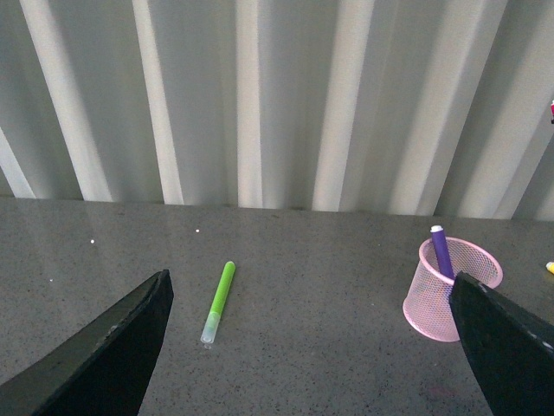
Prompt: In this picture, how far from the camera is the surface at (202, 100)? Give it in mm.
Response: 587

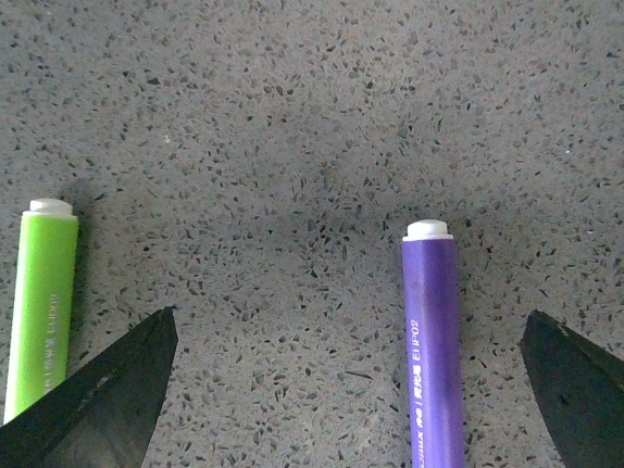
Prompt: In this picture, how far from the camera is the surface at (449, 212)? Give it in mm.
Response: 138

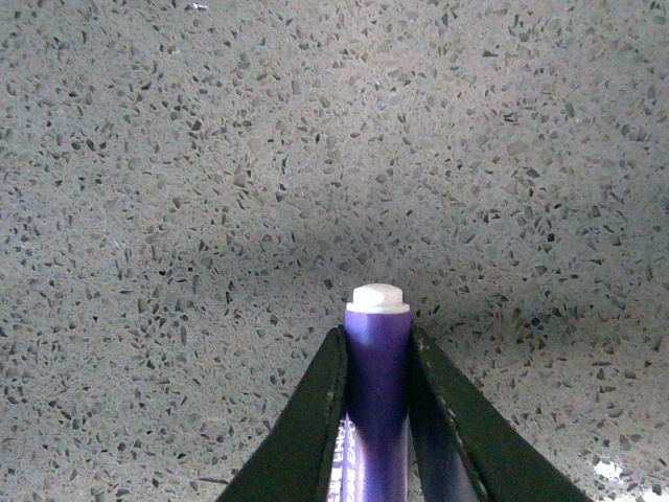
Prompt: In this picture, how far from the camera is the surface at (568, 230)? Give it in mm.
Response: 105

